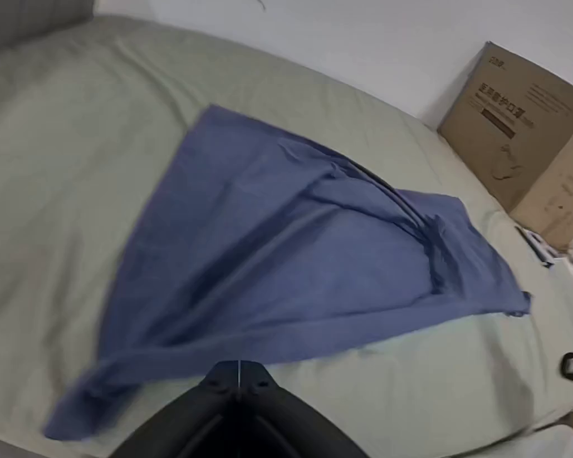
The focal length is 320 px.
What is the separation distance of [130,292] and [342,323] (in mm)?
168

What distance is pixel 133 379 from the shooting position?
15.0cm

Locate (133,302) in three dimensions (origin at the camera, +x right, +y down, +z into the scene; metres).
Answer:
(-0.099, 0.049, 0.187)

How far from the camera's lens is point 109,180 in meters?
0.256

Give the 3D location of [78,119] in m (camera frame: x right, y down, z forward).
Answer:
(-0.240, -0.131, 0.301)

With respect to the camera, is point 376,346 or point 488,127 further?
point 488,127

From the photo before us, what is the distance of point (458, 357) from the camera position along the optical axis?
0.300 m

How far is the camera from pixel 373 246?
353 mm

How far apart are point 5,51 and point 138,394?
63.6 centimetres

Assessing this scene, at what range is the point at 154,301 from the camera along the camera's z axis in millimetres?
195

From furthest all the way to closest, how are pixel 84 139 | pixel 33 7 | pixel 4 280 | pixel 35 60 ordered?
pixel 33 7, pixel 35 60, pixel 84 139, pixel 4 280

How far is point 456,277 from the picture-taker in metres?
0.390

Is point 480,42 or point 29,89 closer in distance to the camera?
point 29,89

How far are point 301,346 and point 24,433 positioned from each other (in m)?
0.192

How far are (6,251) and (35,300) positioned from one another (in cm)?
4.8

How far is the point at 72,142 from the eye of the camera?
0.884ft

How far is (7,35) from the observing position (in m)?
0.411

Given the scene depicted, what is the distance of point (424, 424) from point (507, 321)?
0.897 feet

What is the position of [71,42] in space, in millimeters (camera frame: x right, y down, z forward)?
(-430, -393, 474)

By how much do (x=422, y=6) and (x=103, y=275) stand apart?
134.7 cm

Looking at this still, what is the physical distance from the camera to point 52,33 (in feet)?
1.610

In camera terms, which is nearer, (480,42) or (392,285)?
(392,285)

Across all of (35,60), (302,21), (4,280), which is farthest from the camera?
(302,21)
